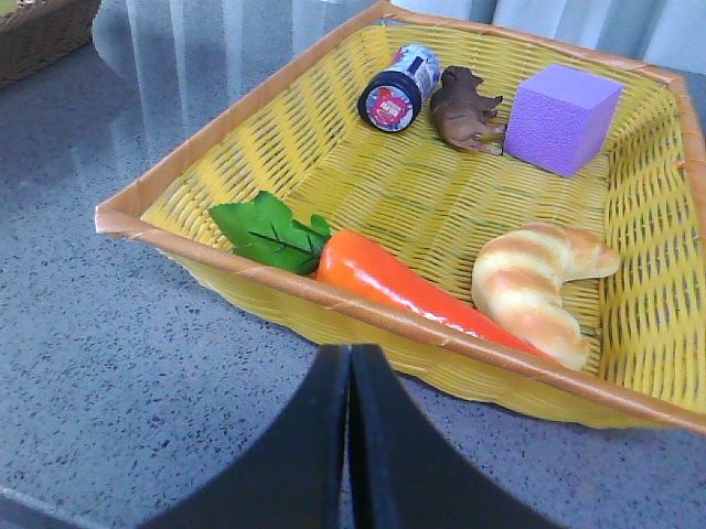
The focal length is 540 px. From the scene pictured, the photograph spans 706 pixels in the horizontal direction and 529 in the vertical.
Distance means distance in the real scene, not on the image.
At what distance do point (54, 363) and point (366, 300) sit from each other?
0.171m

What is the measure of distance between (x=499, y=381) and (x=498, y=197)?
0.207m

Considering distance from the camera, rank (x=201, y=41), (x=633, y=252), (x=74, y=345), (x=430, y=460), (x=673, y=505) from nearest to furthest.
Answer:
(x=430, y=460)
(x=673, y=505)
(x=74, y=345)
(x=633, y=252)
(x=201, y=41)

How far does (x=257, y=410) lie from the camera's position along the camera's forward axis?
0.268 m

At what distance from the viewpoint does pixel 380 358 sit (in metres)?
0.103

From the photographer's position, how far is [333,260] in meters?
0.282

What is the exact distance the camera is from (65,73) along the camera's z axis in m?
0.506

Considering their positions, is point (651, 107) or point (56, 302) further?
point (651, 107)

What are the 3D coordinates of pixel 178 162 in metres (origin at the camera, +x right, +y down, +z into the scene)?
(-0.090, -0.047, 0.285)

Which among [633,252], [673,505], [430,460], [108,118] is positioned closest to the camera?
[430,460]

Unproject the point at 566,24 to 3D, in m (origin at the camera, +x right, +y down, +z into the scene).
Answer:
(0.258, -0.270, 0.652)

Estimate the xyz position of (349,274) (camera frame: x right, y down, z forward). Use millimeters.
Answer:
(0, 12, 277)

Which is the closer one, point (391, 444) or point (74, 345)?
point (391, 444)

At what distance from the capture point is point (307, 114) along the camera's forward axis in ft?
1.314

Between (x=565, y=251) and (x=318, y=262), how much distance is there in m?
0.145

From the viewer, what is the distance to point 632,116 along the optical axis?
1.573 ft

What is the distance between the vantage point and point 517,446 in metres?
0.267

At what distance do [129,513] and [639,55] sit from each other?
2.356 ft

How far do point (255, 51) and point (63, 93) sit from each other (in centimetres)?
20.2

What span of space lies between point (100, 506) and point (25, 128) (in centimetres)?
32.5

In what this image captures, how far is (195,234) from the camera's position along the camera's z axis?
295 mm

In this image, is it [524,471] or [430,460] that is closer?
[430,460]

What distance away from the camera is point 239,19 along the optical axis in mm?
653
